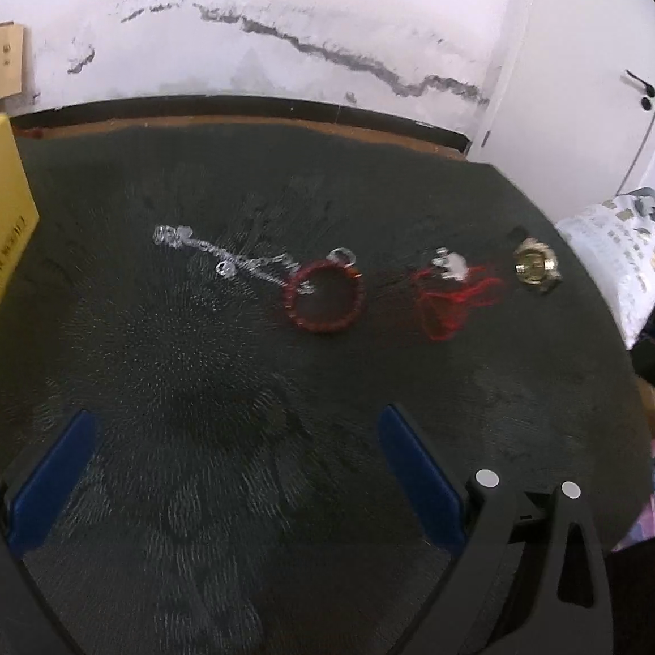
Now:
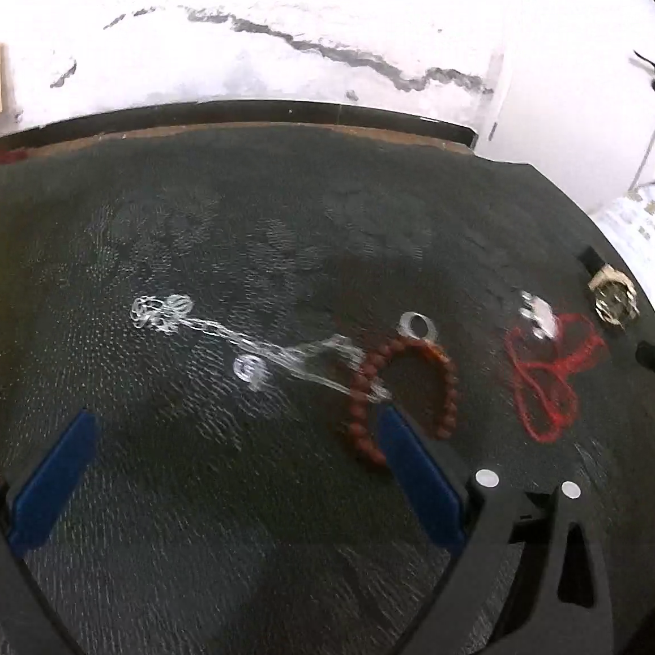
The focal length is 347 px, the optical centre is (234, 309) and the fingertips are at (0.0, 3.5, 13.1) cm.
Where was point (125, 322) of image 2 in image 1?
[148, 241]
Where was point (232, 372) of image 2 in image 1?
[214, 270]
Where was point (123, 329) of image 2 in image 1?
[147, 245]
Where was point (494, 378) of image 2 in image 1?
[398, 296]
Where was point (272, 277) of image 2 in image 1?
[245, 221]
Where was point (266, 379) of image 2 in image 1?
[235, 274]
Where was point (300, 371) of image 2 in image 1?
[257, 272]
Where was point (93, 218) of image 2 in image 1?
[124, 179]
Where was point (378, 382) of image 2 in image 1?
[306, 283]
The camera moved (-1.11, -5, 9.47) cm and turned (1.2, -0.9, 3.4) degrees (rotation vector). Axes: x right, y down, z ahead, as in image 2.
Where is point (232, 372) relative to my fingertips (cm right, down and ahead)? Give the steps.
In image 1: (214, 270)
Lens distortion: small
With the camera's turn undone = (214, 270) rotated by (-1.2, 0.9, -3.4) degrees = (217, 278)
Parallax in y = 278 − 372 = -94 px
Pixels from centre = 278 − 309 = -31 px
Depth = (focal length × move down − pixels from centre × move ahead) ÷ parallax = (347 × (-5) − (-31) × 9.47) ÷ (-94) = (-1735 − (-293.57)) ÷ (-94) = -1441.43 ÷ (-94) = 15.3 cm
Right of the camera = (x − centre x) × depth ÷ focal length = (232 − 234) × 15.3 ÷ 347 = -0.1 cm
Down from the camera = (y − centre y) × depth ÷ focal length = (372 − 309) × 15.3 ÷ 347 = 2.8 cm
From the fingertips = (right, down, depth) − fingertips = (-0.1, 2.8, 15.3) − (0.0, 3.5, 13.1) = (-0.1, -0.7, 2.2) cm
Between the fingers? no
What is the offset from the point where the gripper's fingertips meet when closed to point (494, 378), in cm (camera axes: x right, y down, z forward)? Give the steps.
In image 1: (398, 296)
Lens distortion: too large to triangulate
Depth ≈ 14.9 cm
Right of the camera ≈ 14.3 cm
Down from the camera ≈ 3.8 cm
From the fingertips = (right, down, depth) − fingertips = (14.3, 3.8, 14.9) − (0.0, 3.5, 13.1) = (14.3, 0.3, 1.8) cm
Between the fingers? no
